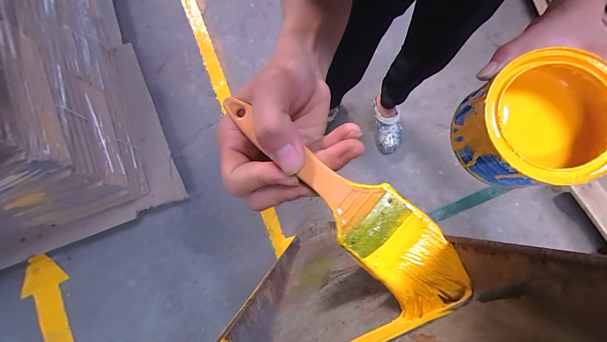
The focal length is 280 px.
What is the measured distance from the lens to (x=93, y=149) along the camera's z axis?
815 mm

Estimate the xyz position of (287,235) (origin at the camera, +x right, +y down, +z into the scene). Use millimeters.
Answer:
(-69, 268, 1166)

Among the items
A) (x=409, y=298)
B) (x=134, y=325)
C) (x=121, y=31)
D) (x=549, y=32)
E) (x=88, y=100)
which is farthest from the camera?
(x=121, y=31)

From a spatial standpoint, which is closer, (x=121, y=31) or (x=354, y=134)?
(x=354, y=134)

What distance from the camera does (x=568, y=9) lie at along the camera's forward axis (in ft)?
0.81

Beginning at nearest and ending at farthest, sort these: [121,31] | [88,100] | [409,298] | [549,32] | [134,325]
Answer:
[409,298] → [549,32] → [88,100] → [134,325] → [121,31]

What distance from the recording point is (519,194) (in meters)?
1.16

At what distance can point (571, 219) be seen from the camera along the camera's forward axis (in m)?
1.16

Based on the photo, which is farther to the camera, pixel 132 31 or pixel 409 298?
pixel 132 31

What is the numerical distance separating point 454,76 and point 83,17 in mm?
1531

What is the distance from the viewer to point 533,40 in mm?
240

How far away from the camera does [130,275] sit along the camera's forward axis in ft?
3.68

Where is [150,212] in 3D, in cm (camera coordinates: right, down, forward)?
(-62.0, 16.7, 113.1)

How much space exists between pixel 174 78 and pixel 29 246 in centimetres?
87.1

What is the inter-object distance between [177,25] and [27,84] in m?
0.86

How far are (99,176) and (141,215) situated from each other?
364 millimetres

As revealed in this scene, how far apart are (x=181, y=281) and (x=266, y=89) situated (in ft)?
3.87

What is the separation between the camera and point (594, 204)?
3.357 ft

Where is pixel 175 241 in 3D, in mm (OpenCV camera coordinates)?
(-529, 290, 1154)

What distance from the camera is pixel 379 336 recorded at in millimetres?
158

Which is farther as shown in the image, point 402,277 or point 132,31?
point 132,31

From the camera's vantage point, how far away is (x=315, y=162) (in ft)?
0.57

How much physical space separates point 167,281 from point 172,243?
149mm
